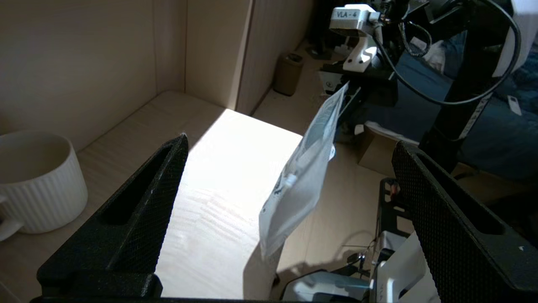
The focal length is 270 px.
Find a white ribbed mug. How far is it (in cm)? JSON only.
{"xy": [35, 181], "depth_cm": 28.2}
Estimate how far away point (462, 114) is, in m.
0.547
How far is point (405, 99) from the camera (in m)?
1.356
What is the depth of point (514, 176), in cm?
144.9
